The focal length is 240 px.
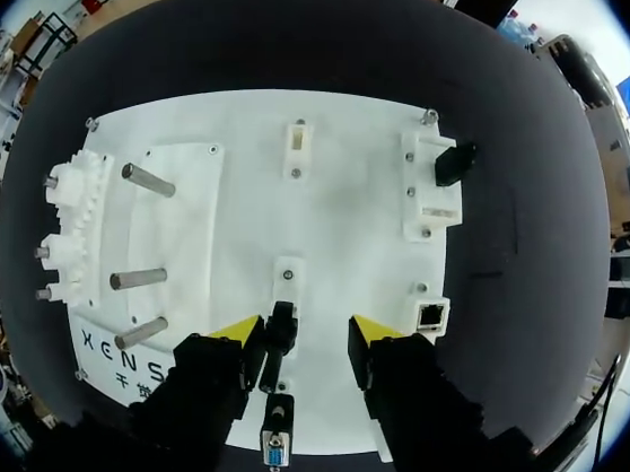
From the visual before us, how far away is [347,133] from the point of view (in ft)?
0.44

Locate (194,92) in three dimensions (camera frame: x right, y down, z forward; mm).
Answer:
(-92, -110, 141)

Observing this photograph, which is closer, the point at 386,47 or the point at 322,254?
the point at 322,254

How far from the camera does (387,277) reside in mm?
130

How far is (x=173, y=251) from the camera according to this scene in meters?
0.12

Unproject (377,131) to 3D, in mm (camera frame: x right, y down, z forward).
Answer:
(39, -65, 136)

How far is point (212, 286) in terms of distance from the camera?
0.13 metres

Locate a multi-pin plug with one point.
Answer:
(273,445)

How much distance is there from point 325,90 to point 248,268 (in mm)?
128

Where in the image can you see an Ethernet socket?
(428, 314)

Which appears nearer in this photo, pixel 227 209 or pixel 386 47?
pixel 227 209

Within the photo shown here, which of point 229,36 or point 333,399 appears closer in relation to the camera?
point 333,399

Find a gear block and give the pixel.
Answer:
[63,212]

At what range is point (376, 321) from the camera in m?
0.13

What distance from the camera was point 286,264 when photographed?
0.13 metres

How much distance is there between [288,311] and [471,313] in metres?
0.13

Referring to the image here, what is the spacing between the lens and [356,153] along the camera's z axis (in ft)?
0.44

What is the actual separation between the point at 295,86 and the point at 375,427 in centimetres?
24.7

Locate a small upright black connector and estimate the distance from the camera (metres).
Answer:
(281, 330), 0.090 metres

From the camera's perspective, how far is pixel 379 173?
13.4cm

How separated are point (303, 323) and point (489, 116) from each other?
226mm
